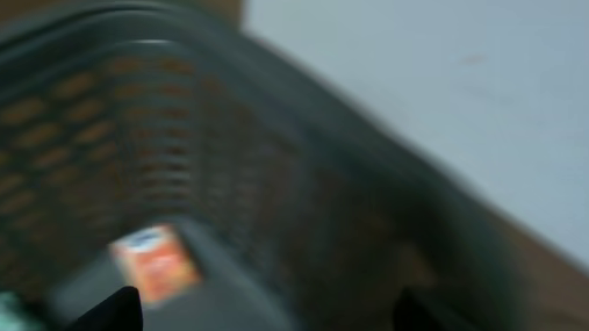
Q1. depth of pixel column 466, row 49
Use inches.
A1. Approx. 17.7 inches.

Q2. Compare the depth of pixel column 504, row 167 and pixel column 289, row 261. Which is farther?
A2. Pixel column 504, row 167.

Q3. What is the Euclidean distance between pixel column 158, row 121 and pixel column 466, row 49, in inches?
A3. Approx. 13.9 inches.

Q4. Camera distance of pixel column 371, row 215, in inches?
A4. Approx. 8.9 inches.

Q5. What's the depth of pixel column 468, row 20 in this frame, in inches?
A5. Approx. 17.0 inches.

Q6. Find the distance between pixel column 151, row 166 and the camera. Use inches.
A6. Approx. 13.7 inches.

